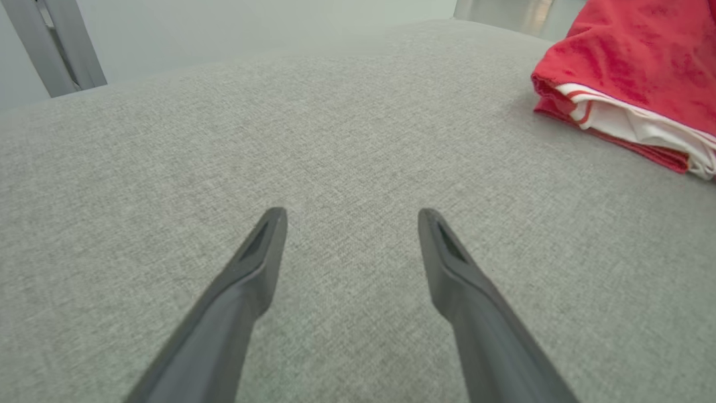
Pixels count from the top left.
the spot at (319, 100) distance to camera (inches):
9
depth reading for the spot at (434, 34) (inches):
17
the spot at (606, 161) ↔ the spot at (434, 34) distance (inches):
12
